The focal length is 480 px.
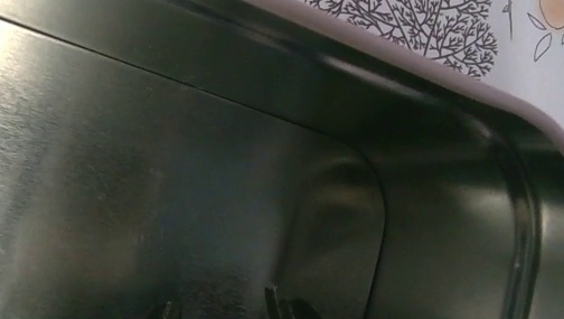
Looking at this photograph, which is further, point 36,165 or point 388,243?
point 388,243

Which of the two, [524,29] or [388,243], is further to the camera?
[524,29]

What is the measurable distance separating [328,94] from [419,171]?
0.097 ft

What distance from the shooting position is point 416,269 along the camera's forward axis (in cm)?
10.5

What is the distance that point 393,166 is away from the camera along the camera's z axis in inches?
4.47

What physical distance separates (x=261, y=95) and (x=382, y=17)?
50 millimetres

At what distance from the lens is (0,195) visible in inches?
3.56

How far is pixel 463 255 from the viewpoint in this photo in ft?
0.301

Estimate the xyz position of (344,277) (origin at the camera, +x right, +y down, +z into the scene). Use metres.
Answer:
(0.015, 0.028, 0.119)

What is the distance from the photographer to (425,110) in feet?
0.258

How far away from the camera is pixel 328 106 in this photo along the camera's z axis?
95mm

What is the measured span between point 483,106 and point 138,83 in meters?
0.068

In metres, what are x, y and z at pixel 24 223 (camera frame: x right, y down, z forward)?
(-0.053, 0.013, 0.092)

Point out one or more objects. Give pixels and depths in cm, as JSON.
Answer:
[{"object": "tray floor", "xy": [28, 176], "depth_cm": 9.3}]

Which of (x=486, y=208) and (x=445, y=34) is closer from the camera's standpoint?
(x=486, y=208)

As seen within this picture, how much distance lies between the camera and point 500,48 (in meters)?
0.145

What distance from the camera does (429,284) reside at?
10.0cm

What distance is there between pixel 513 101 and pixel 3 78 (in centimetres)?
9.0
